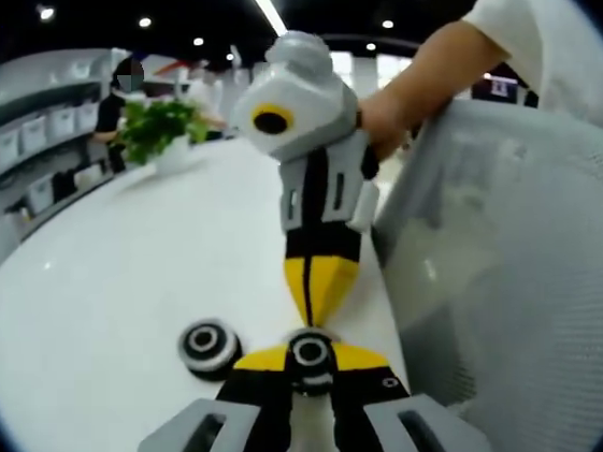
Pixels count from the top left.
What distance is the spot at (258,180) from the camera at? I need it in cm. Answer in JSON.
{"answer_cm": 50.6}
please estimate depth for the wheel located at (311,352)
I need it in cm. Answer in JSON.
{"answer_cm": 11.8}
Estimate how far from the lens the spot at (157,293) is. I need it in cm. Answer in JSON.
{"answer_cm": 19.0}
